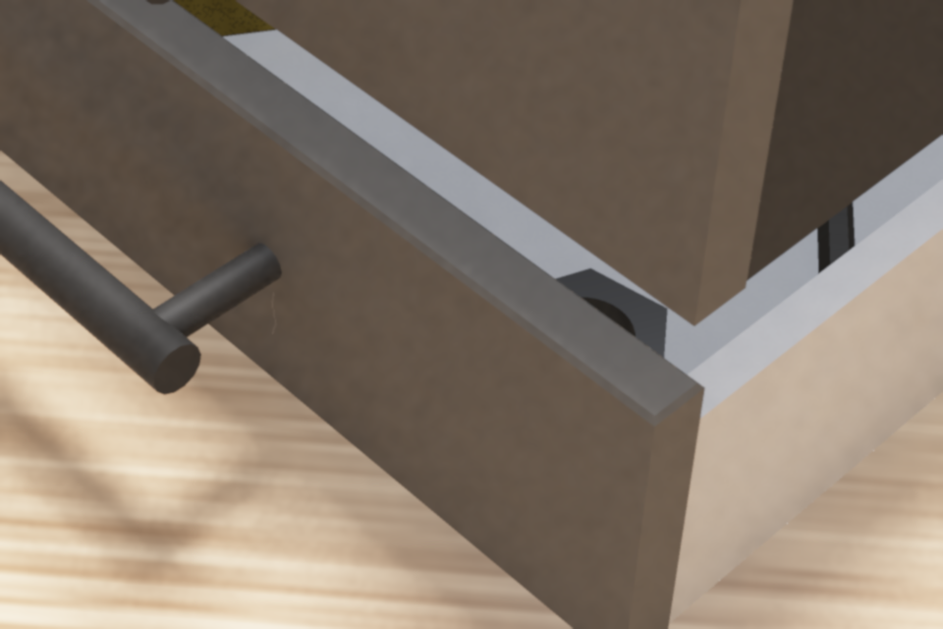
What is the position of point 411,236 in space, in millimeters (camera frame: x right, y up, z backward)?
(-10, 13, -357)

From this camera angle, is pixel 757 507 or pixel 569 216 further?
pixel 757 507

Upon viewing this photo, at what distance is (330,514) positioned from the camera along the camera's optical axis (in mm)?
420

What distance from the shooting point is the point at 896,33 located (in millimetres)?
319

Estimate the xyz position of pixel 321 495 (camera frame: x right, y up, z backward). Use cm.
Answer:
(-3.0, -3.7, -42.4)

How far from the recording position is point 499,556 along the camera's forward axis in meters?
0.39

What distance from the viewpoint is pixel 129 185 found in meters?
0.43

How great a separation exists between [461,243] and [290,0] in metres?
0.05

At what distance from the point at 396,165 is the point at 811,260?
0.393ft

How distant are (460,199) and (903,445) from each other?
0.11 m

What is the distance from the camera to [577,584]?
374 millimetres

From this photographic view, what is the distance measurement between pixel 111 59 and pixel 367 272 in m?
0.07

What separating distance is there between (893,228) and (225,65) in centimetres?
12.6

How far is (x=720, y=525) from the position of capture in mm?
379

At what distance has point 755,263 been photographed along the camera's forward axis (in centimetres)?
32.8

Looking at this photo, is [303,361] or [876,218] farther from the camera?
[876,218]

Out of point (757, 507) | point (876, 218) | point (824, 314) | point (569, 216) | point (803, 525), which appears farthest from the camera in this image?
point (876, 218)

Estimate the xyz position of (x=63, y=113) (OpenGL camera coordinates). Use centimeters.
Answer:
(-8.5, 4.2, -43.5)

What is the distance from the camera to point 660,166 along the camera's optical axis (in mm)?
305

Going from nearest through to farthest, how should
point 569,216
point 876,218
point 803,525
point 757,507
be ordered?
point 569,216 < point 757,507 < point 803,525 < point 876,218

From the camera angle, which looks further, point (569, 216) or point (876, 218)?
point (876, 218)

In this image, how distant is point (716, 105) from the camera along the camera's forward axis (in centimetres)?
28.9

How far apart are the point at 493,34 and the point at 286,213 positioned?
0.08m
